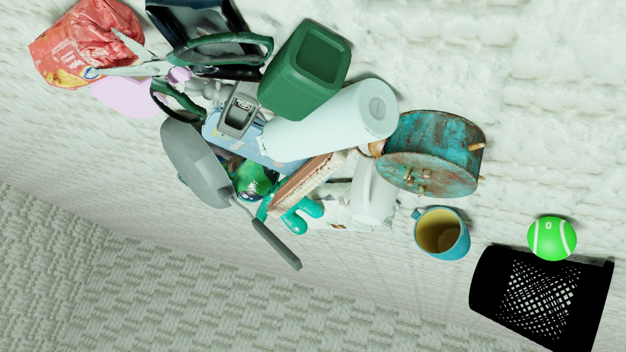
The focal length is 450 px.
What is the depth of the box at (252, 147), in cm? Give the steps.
Opposite edges: (206, 118), (306, 162)
True size ≈ 16.3 cm
Size in pixels = √((306 − 206)² + (162 − 118)²) = 109 px
Distance = focal length × true size / size in pixels = 450 × 16.3 / 109 = 67.3 cm
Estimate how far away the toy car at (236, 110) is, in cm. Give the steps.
Opposite edges: (255, 82), (230, 136)
True size ≈ 7.2 cm
Size in pixels = √((255 − 230)² + (136 − 82)²) = 60 px
Distance = focal length × true size / size in pixels = 450 × 7.2 / 60 = 54.0 cm
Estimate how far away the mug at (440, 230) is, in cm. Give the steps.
Opposite edges: (413, 233), (469, 233)
True size ≈ 10.0 cm
Size in pixels = 469 − 413 = 56 px
Distance = focal length × true size / size in pixels = 450 × 10.0 / 56 = 80.4 cm
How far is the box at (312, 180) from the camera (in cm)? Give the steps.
Opposite edges: (273, 217), (348, 148)
True size ≈ 14.5 cm
Size in pixels = √((348 − 273)² + (217 − 148)²) = 102 px
Distance = focal length × true size / size in pixels = 450 × 14.5 / 102 = 64.0 cm
